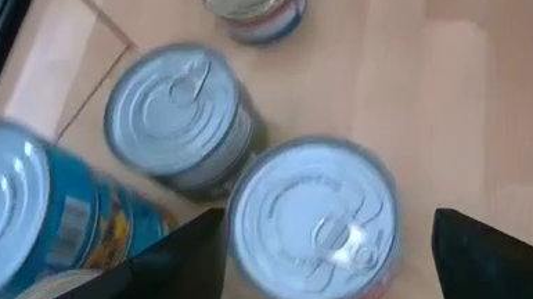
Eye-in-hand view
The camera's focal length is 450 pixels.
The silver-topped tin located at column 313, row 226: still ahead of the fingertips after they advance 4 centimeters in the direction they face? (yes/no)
yes
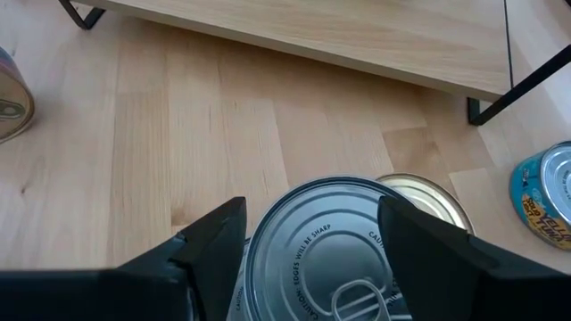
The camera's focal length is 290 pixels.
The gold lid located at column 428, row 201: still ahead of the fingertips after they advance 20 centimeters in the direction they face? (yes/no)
no
